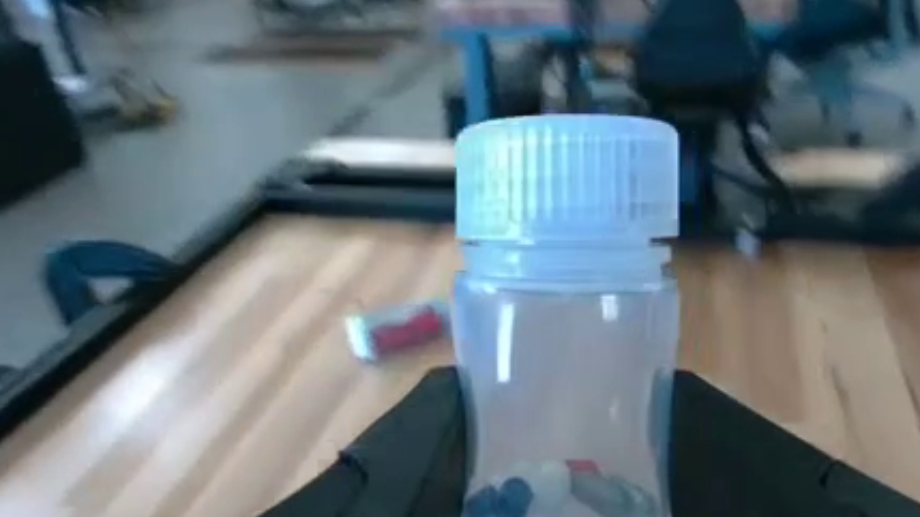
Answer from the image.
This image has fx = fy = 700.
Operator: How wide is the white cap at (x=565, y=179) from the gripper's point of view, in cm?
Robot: 1.6
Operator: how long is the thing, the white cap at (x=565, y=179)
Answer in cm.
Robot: 3.0
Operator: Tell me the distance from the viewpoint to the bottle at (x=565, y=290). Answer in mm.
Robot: 92
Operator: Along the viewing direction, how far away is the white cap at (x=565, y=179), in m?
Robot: 0.091
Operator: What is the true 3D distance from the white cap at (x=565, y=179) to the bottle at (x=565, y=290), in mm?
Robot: 15
